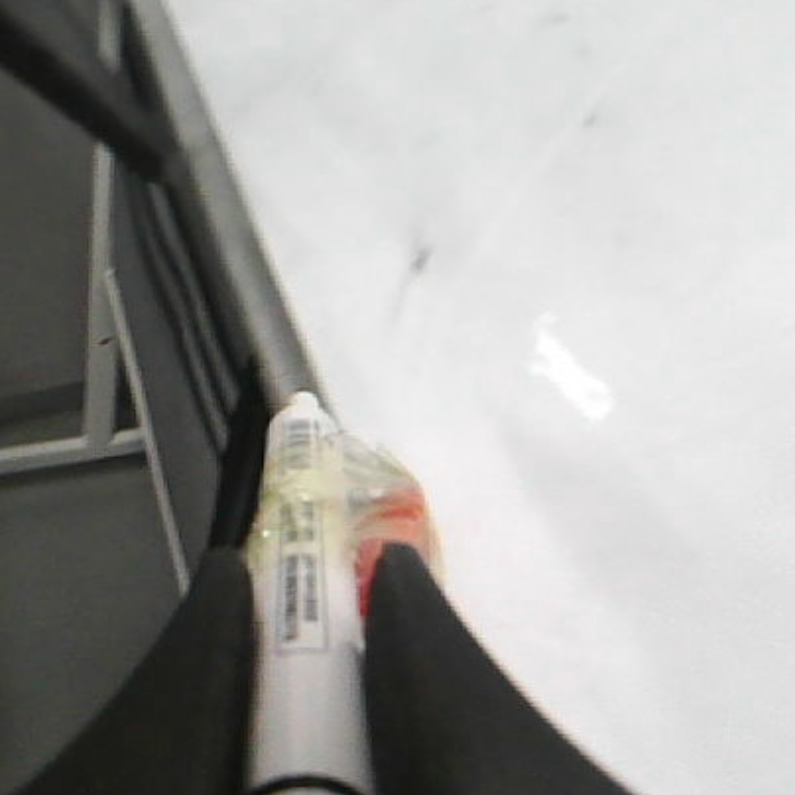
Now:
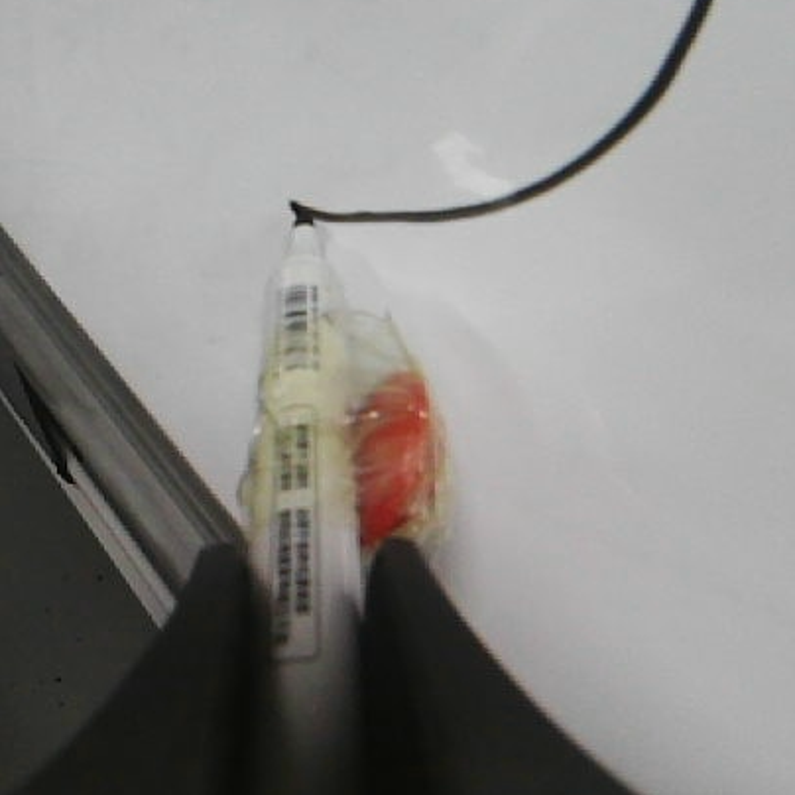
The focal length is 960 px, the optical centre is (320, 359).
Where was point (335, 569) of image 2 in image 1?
moved
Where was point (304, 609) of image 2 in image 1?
moved
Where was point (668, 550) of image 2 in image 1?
out of view
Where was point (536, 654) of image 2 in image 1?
out of view
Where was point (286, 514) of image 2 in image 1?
moved
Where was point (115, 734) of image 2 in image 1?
on the gripper
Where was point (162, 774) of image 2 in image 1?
on the gripper
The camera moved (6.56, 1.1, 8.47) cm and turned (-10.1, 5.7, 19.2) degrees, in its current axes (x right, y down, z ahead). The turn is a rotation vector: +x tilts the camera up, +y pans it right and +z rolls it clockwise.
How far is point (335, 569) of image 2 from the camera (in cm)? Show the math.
Same point in image 1: it moved, so can't triangulate
Depth ≈ 11.3 cm
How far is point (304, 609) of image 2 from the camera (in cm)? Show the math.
Same point in image 1: it moved, so can't triangulate
Depth ≈ 10.8 cm
